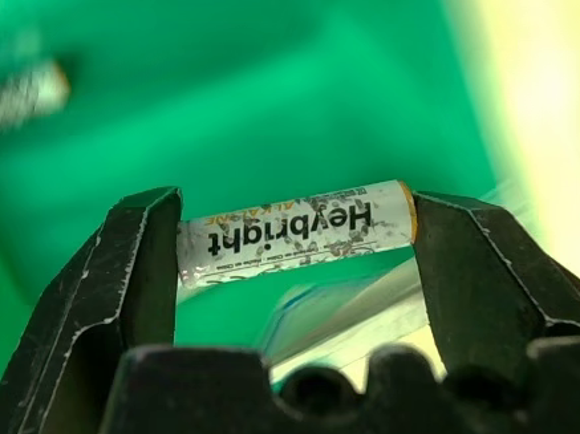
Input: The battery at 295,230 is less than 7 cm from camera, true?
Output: No
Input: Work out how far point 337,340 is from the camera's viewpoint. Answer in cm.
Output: 11.3
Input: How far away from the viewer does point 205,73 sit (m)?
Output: 0.176
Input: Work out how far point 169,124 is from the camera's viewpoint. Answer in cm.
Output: 17.7
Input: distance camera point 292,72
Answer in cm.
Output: 18.3
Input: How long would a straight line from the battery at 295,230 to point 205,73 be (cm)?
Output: 9.1
